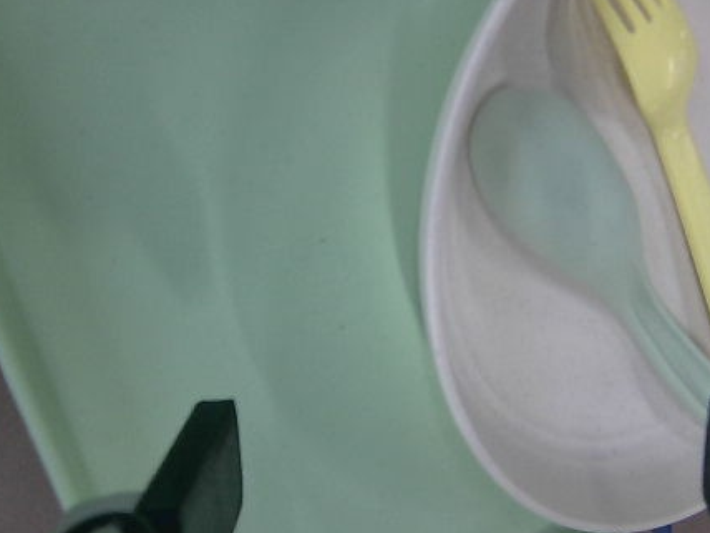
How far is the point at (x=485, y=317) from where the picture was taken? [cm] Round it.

about 22 centimeters

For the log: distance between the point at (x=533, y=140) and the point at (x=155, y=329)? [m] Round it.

about 0.11 meters

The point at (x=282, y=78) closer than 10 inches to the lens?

yes

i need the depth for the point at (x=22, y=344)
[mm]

about 166 millimeters

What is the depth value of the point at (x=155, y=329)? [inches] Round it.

about 7 inches

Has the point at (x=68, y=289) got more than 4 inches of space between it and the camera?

yes

